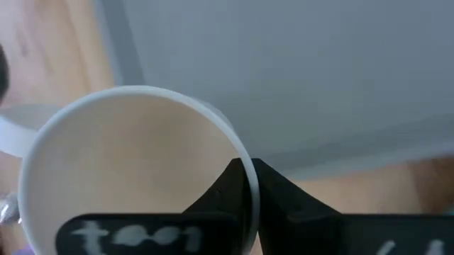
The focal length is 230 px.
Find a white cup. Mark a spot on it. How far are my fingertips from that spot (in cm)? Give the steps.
Where the fingertips would meet: pixel (249, 169), depth ~ 11.0 cm
White cup: pixel (90, 176), depth ~ 11.5 cm
Ahead = object depth - fingertip depth = 11.5 - 11.0 = 0.5 cm
Right of the fingertips ~ -8.0 cm
Down from the fingertips ~ 0.4 cm
Distance = sqrt(ahead**2 + right**2 + down**2) = sqrt(0.5**2 + (-8.0)**2 + 0.4**2) = 8.0 cm
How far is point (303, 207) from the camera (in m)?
0.06
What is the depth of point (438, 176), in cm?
16.2
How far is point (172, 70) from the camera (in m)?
0.22
